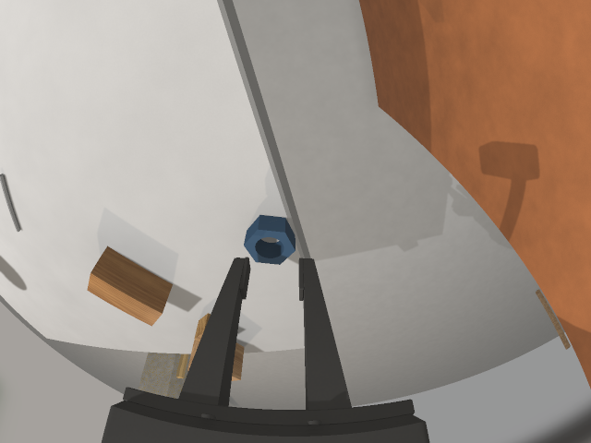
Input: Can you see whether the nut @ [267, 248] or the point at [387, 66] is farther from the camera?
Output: The farther one is the point at [387, 66].
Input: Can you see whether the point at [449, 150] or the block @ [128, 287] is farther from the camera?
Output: The farther one is the point at [449, 150].
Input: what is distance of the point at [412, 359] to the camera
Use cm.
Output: Estimated at 227.0cm.
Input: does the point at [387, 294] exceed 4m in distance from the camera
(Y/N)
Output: N.
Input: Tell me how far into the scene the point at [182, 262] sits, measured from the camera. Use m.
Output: About 0.178m from the camera.
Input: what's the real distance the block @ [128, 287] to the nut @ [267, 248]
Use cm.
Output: Roughly 10.8cm in a straight line.
